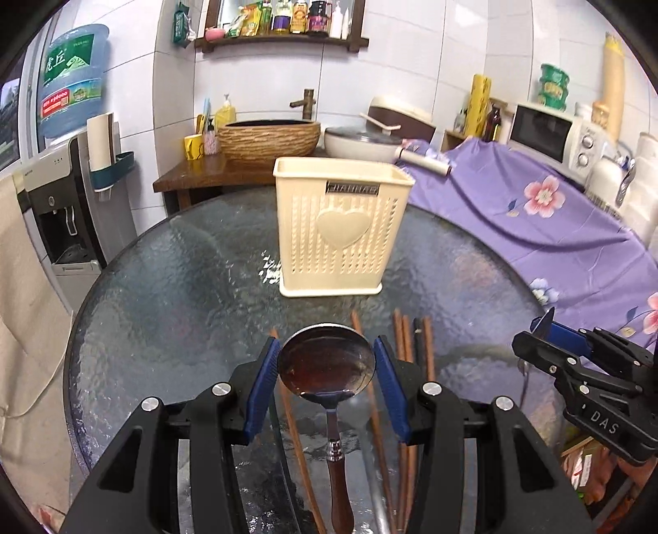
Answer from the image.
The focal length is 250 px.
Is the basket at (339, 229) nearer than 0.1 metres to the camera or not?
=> Nope
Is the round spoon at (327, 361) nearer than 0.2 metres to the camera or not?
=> Yep
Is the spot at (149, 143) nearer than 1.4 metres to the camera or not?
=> Yep
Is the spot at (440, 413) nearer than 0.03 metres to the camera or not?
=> Nope
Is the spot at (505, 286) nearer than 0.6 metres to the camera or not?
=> Yep
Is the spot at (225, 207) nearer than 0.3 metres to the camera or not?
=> Nope
